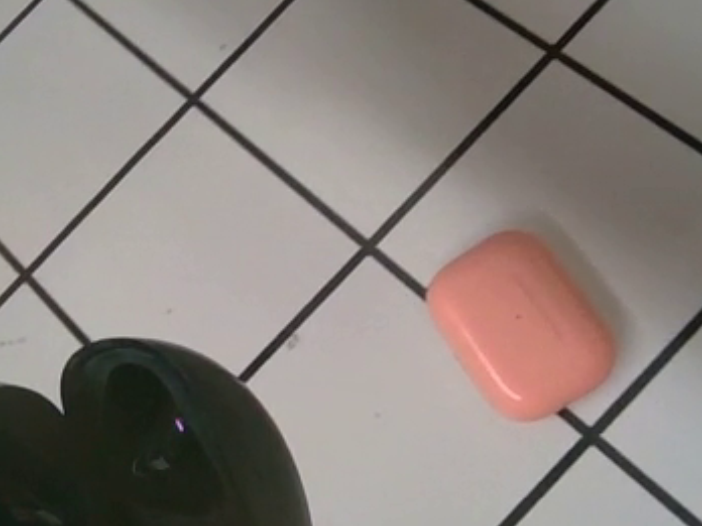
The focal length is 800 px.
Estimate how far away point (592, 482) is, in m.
0.253
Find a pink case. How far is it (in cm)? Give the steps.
Pixel: (525, 333)
Edge pixels: (468, 250), (571, 399)
Size in the image = sqrt((571 - 468)^2 + (399 - 250)^2) = 181 px
Real size ≈ 5.8 cm
Depth = focal length * real size / size in the image = 800 * 5.8 / 181 = 25.6 cm
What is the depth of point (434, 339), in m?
0.278
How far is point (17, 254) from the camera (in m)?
0.331
